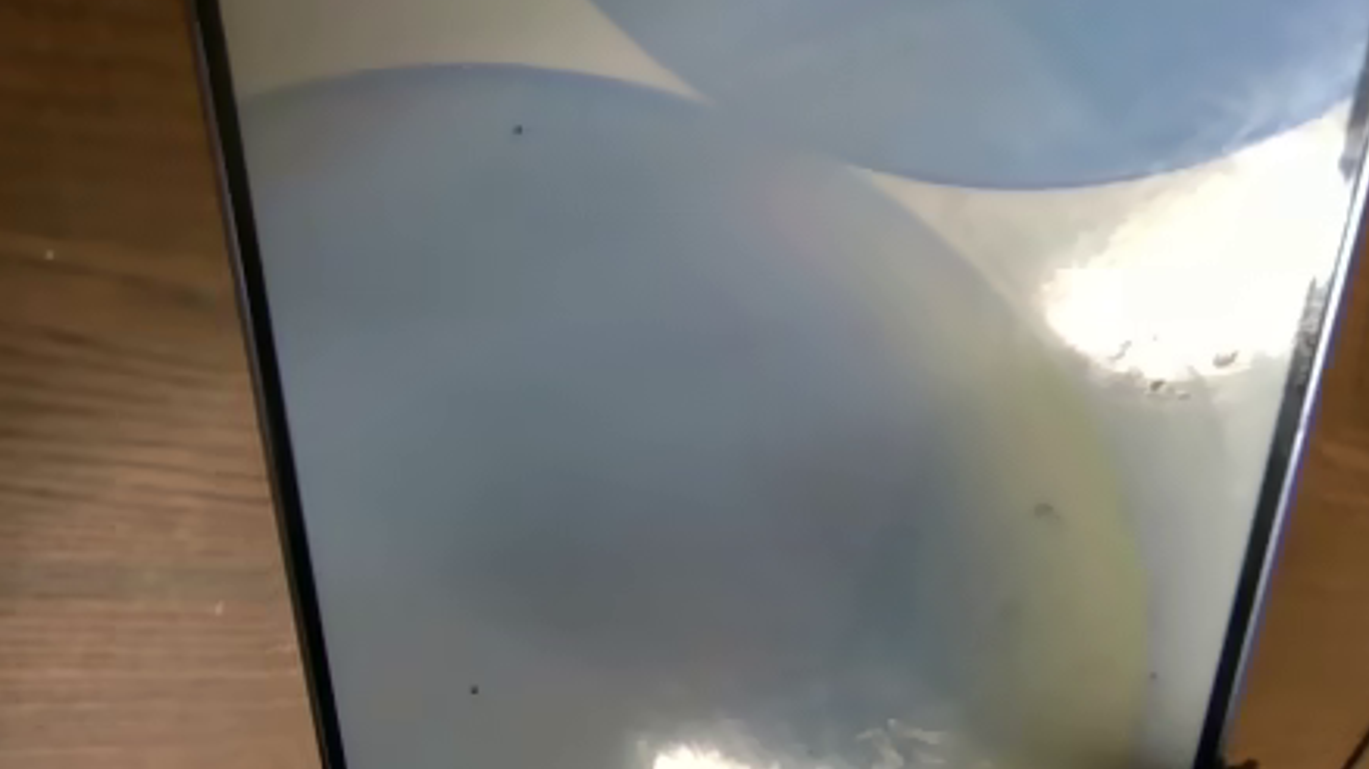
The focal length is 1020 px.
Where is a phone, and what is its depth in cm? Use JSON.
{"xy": [795, 242], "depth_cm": 6.9}
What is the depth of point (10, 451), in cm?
20.4
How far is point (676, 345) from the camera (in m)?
0.07
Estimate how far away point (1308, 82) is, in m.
0.07
